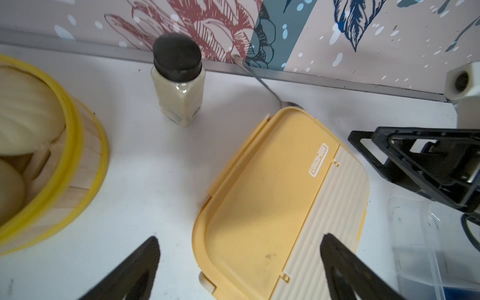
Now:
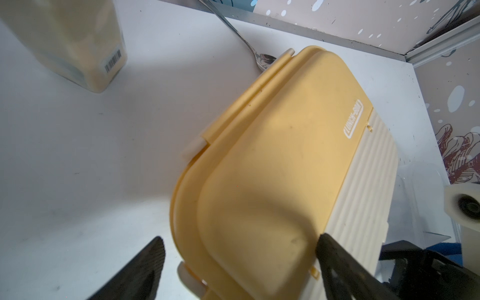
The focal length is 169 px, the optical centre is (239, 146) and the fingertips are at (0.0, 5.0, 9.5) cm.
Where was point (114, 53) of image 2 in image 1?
[197, 108]
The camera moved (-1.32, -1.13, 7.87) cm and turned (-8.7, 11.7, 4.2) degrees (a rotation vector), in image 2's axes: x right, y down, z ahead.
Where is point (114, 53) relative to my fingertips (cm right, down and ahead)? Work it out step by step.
Same point in image 1: (197, 108)
Lens distortion: small
With the camera's turn undone = (197, 108) rotated by (8.7, -11.7, -4.2) degrees = (150, 80)
Shift in x = 150 - 114 = 36 px
Pixels from centre = 150 - 239 = -89 px
Depth = (focal length · move right - pixels from centre · move ahead) / shift = (169 · (-1.32) - (-89) · 7.87) / 36 = (-223.08 - (-700.43)) / 36 = 477.35 / 36 = 13.3 cm
Right of the camera ≈ -9.9 cm
Down from the camera ≈ -6.9 cm
From the fingertips = (right, down, depth) - fingertips = (-9.9, -6.9, 13.3) - (0.0, 5.0, 9.5) = (-9.9, -11.9, 3.8) cm
Between the fingers? no
